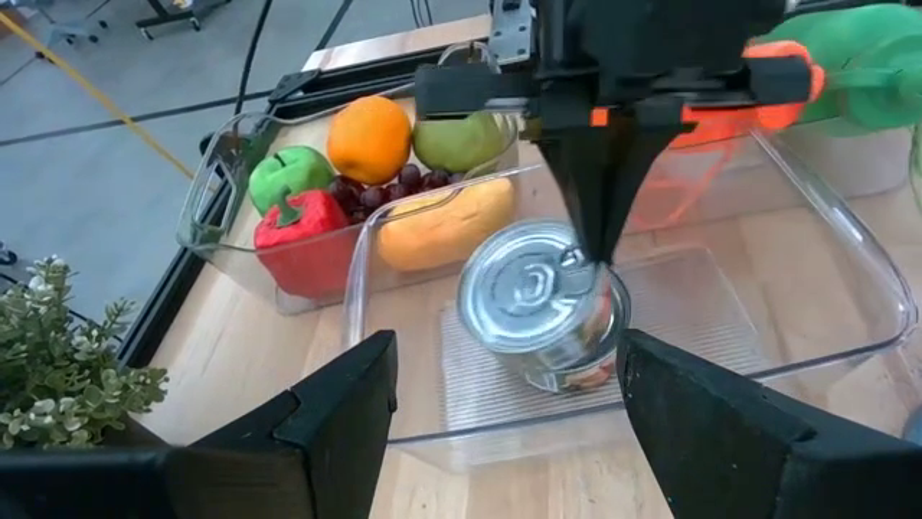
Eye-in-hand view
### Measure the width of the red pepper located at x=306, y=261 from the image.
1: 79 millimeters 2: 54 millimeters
1

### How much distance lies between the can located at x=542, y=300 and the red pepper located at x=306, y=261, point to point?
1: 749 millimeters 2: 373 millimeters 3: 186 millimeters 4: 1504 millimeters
3

